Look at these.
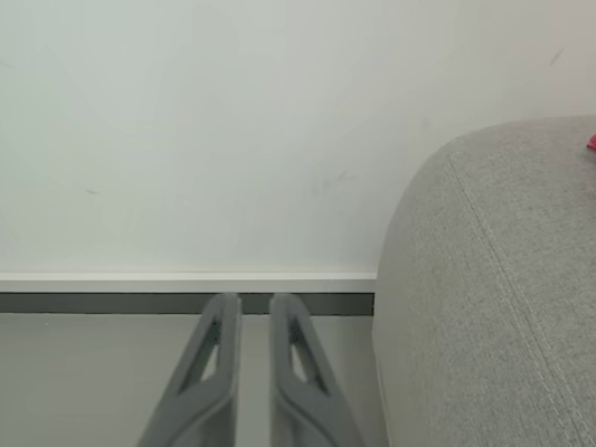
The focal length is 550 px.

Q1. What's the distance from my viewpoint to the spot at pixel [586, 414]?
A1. 232 mm

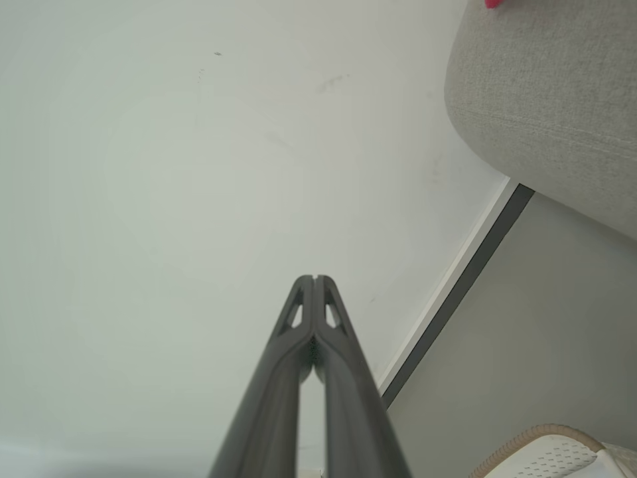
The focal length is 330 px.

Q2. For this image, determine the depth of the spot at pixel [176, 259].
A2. 587 mm

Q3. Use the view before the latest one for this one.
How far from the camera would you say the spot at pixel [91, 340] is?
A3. 715 mm

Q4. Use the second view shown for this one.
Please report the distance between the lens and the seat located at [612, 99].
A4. 178 mm

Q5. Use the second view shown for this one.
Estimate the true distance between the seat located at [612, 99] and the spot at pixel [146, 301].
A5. 697 mm

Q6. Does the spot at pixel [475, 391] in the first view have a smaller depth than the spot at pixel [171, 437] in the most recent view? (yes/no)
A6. Yes

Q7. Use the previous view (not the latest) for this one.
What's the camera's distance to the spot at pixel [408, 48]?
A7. 569 mm

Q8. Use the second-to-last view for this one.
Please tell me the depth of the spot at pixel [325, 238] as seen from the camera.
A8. 693 mm

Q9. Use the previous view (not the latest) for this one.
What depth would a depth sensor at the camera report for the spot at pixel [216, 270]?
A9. 721 mm

